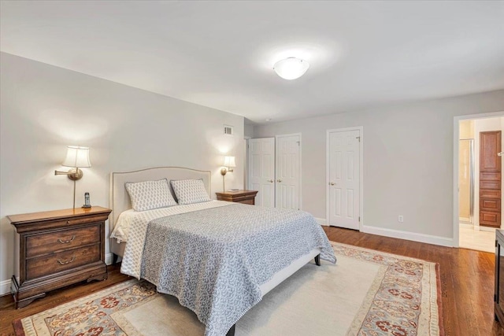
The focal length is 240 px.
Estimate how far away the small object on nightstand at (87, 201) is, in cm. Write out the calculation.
Opposite edges: (86, 192), (86, 208)
Actual span ~ 19.0 cm
Apparent span = 208 - 192 = 16 px
Depth = focal length * actual span / apparent span = 240 * 19.0 / 16 = 285.0 cm
